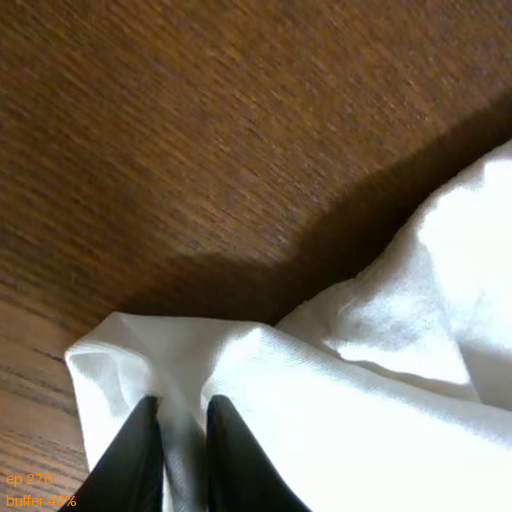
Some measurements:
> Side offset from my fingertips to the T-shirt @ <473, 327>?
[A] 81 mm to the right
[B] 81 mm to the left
A
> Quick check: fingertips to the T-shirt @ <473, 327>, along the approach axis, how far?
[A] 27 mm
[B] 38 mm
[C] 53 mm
B
